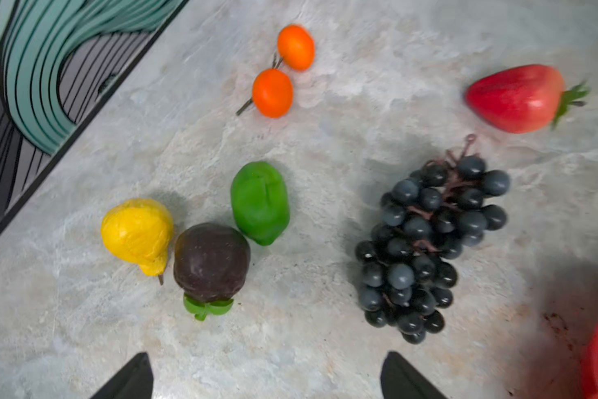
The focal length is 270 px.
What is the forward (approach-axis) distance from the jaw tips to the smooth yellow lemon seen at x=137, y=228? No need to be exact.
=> Roughly 0.11 meters.
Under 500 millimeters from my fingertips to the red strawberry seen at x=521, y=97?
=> Yep.
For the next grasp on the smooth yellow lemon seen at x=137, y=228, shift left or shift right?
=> Left.
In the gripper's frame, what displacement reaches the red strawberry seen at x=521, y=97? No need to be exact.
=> 0.23 meters to the right, then 0.06 meters up, then 0.20 meters forward.
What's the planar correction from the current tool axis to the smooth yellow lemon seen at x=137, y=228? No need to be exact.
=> 0.10 meters to the left, then 0.02 meters down.
